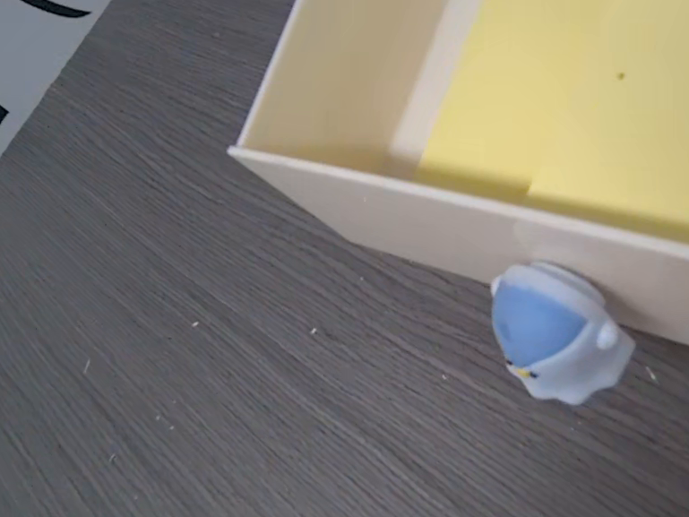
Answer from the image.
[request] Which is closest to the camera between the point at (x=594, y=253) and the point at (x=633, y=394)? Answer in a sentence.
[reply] Of the point at (x=633, y=394) and the point at (x=594, y=253), the one nearer the lens is the point at (x=594, y=253).
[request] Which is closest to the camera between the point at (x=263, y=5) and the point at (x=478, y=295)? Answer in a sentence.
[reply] Of the point at (x=478, y=295) and the point at (x=263, y=5), the one nearer the lens is the point at (x=478, y=295).
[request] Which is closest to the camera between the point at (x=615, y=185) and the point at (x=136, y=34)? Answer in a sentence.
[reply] Of the point at (x=136, y=34) and the point at (x=615, y=185), the one nearer the lens is the point at (x=615, y=185).
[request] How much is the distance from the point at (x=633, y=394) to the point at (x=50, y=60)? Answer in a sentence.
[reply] Taking depth into account, the point at (x=633, y=394) and the point at (x=50, y=60) are 0.527 m apart.
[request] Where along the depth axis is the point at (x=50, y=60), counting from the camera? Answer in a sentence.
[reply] The camera is separated from the point at (x=50, y=60) by 0.555 m.
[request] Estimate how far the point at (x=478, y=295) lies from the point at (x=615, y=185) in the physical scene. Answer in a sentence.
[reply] The point at (x=615, y=185) and the point at (x=478, y=295) sit about 0.084 m from each other.
